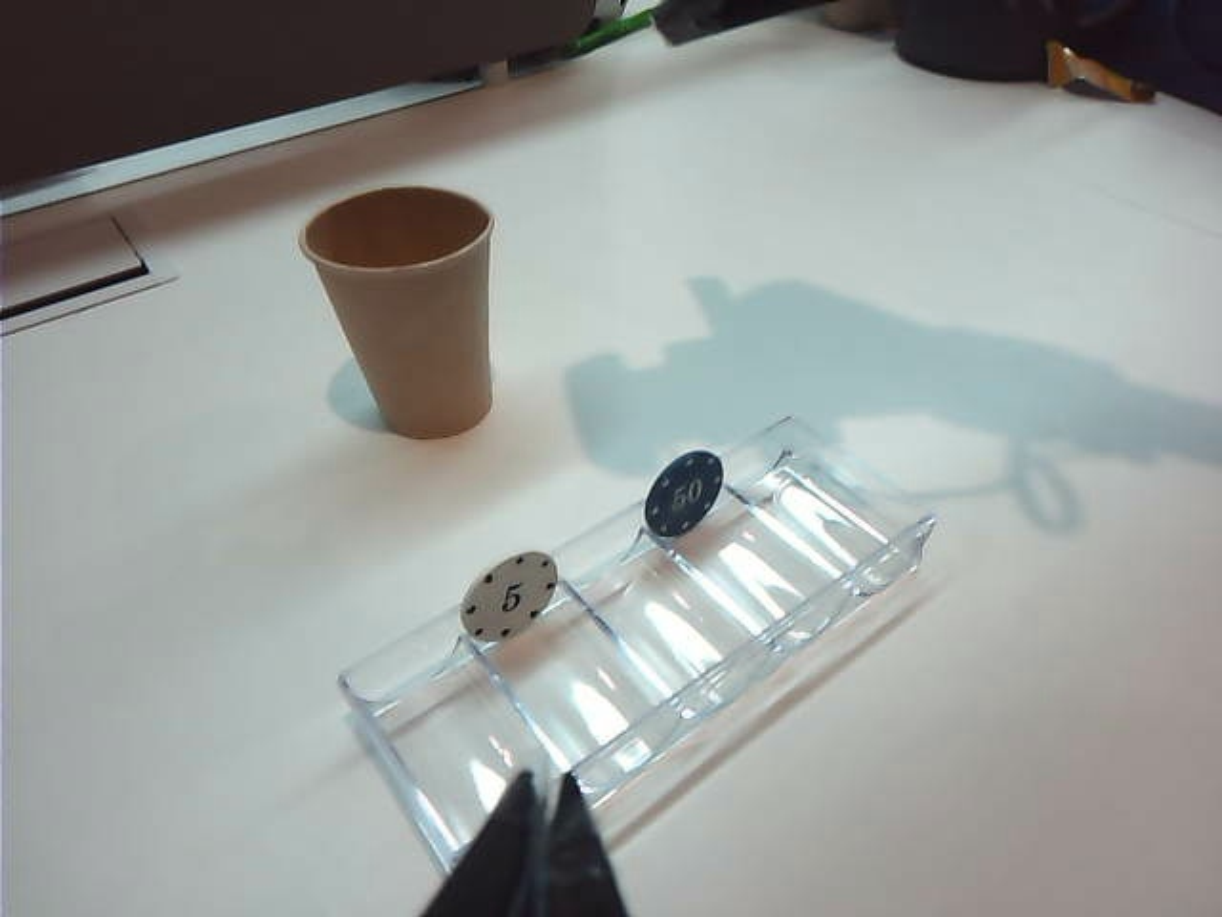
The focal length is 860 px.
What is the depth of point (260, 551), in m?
0.345
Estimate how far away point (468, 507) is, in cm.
36.2
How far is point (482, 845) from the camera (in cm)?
8.4
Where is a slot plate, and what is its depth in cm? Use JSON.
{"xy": [67, 268], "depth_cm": 51.4}
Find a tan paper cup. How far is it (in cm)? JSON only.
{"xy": [403, 308], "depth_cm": 33.9}
